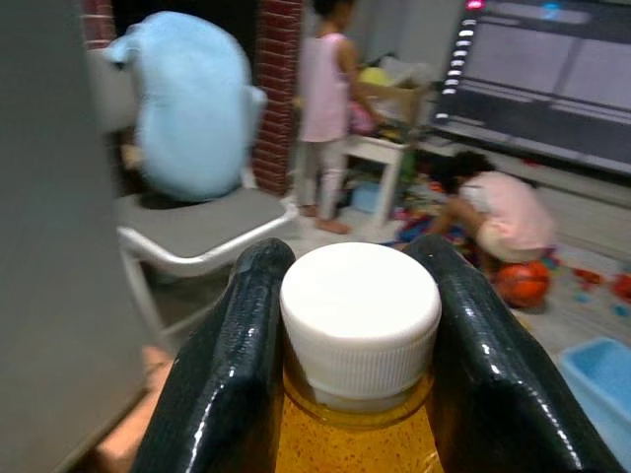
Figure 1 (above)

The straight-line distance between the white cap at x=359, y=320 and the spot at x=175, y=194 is 96.2 cm.
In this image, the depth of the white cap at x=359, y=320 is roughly 6.3 cm.
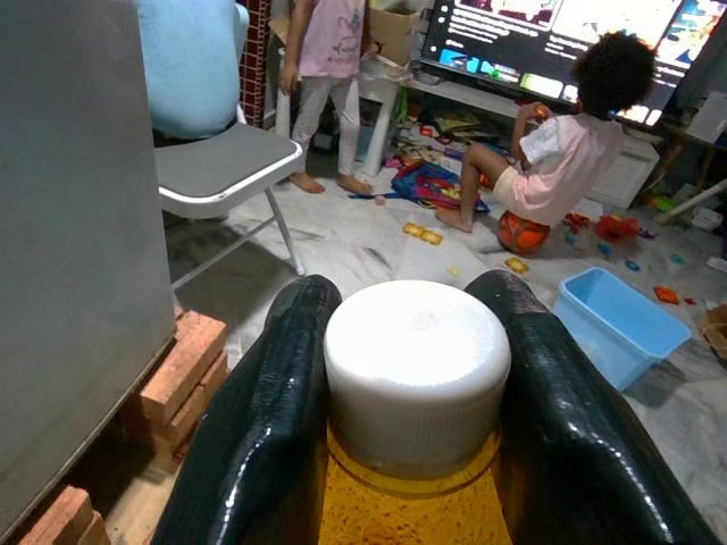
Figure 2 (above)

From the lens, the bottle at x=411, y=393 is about 6.0 cm away.
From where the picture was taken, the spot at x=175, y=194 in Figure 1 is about 95.5 cm away.
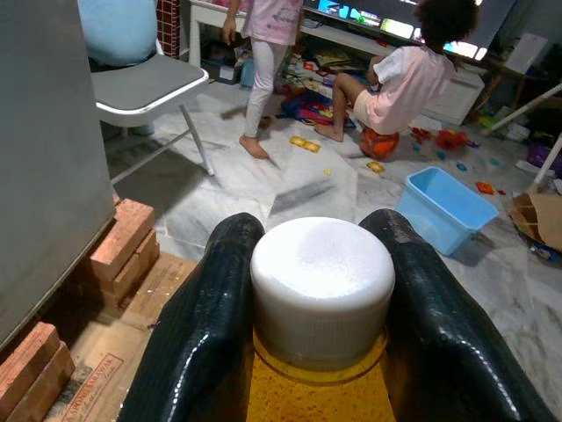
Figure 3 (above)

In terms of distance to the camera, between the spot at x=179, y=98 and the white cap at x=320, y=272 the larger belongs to the spot at x=179, y=98.
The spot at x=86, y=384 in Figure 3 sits 75.6 cm from the camera.
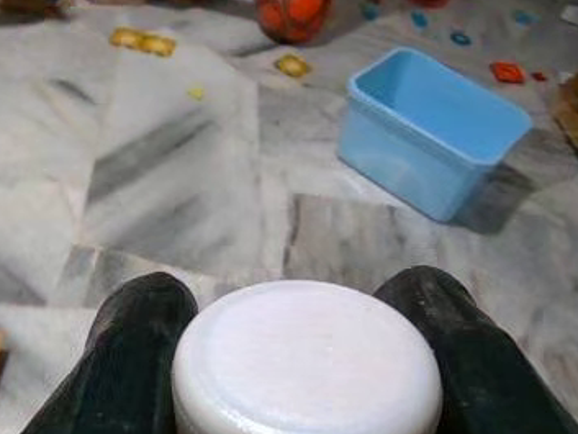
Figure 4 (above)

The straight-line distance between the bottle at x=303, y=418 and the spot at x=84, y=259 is 102.7 cm.
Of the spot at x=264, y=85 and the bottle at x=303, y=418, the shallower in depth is the bottle at x=303, y=418.
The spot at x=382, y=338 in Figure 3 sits 7.3 cm from the camera.
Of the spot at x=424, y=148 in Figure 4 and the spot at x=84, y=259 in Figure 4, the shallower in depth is the spot at x=84, y=259 in Figure 4.
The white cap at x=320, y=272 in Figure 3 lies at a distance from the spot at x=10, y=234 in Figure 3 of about 62.3 cm.
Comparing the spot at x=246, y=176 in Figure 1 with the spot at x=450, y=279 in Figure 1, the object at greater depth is the spot at x=246, y=176 in Figure 1.
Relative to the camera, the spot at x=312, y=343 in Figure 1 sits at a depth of 6.2 cm.
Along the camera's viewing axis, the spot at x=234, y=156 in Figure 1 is 101.7 cm out.
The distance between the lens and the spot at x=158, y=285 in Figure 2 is 71.0 cm.
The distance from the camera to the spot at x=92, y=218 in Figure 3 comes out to 73.8 cm.
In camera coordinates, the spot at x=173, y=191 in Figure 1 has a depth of 95.3 cm.
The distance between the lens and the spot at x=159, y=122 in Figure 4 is 130.9 cm.
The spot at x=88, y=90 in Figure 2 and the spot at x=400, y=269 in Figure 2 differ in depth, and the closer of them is the spot at x=88, y=90 in Figure 2.
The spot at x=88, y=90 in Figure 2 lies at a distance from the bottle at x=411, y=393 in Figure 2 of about 54.1 cm.
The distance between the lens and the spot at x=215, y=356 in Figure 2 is 87.6 cm.
